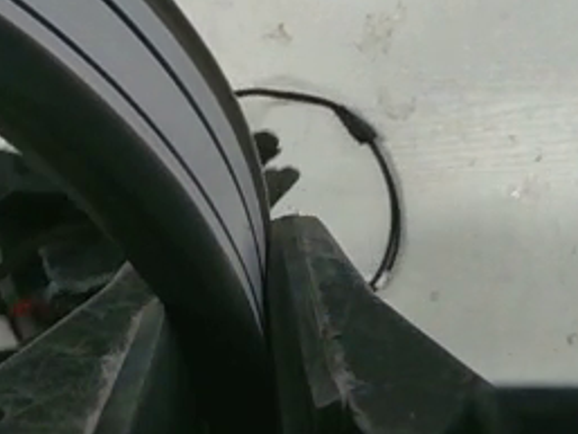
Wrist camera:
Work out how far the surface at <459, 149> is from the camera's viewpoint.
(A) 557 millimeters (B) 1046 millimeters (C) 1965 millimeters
A

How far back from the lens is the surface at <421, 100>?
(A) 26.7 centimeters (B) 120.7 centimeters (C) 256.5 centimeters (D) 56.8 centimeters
D

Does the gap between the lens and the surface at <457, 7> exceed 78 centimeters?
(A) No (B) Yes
A

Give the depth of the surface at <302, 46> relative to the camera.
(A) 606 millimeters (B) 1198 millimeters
A

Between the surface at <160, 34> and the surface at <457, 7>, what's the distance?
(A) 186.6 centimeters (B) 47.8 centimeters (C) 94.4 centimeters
B

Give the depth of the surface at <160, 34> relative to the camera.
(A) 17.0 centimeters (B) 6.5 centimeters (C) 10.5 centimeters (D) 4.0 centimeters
C

